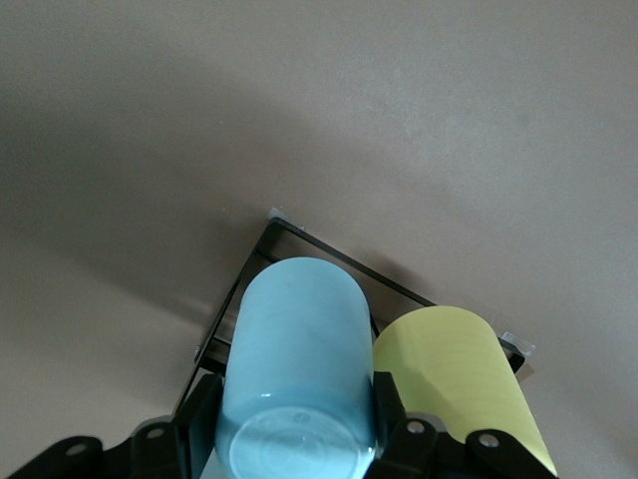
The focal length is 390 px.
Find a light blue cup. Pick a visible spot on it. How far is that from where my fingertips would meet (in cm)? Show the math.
Where the fingertips would meet: pixel (297, 390), depth ≈ 16.4 cm
Light blue cup: pixel (295, 419), depth ≈ 11.8 cm
Forward = object depth − fingertip depth = 11.8 − 16.4 = -4.6 cm
Right of the fingertips ≈ 0.2 cm
Down from the fingertips ≈ -0.8 cm
Straight-line distance = √(forward² + right² + down²) = √((-4.6)² + 0.2² + (-0.8)²) = 4.7 cm
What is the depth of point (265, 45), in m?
0.238
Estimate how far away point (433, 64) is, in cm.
24.4
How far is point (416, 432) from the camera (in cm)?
11.0
